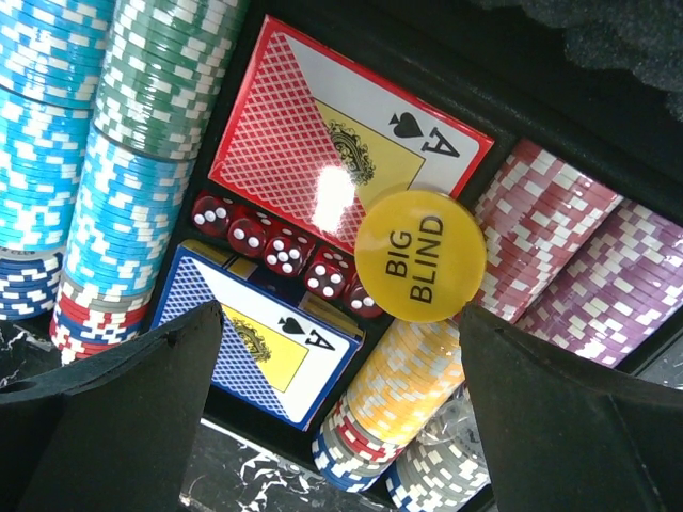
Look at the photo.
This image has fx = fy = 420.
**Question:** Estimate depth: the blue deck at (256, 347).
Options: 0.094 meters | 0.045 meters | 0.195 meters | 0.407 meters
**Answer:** 0.195 meters

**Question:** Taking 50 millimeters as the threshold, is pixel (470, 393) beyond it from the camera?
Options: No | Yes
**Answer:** Yes

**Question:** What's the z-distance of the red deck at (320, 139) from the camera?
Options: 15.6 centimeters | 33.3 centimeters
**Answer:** 15.6 centimeters

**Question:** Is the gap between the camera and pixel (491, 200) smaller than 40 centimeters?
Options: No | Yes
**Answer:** Yes

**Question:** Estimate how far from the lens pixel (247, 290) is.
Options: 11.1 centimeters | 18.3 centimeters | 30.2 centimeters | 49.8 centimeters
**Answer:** 18.3 centimeters

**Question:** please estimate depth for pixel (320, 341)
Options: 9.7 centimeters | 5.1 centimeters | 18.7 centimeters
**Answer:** 18.7 centimeters

